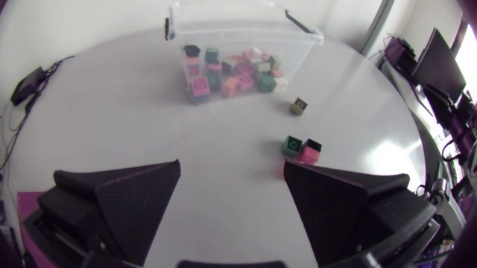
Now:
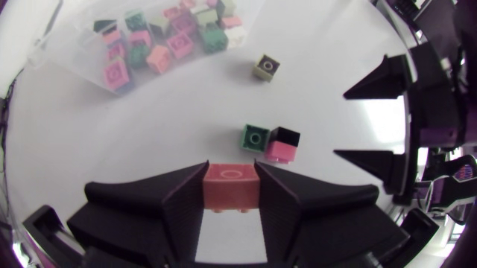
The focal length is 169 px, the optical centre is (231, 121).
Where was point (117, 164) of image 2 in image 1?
[181, 151]
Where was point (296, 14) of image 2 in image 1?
[316, 75]
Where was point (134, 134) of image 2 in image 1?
[202, 132]
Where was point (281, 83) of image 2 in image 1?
[307, 118]
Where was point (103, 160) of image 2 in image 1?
[167, 146]
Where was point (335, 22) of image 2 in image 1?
[344, 82]
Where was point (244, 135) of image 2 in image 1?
[287, 142]
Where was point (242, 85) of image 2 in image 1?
[282, 115]
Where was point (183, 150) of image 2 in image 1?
[241, 149]
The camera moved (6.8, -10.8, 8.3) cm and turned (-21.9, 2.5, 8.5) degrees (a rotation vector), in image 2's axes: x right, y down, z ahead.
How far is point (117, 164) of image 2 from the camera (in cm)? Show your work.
Same point in image 1: (181, 151)
Lens distortion: too large to triangulate
Depth by eye ≈ 20.3 cm
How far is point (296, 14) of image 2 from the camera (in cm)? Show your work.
Same point in image 1: (316, 75)
Lens distortion: too large to triangulate
Depth by eye ≈ 30.8 cm
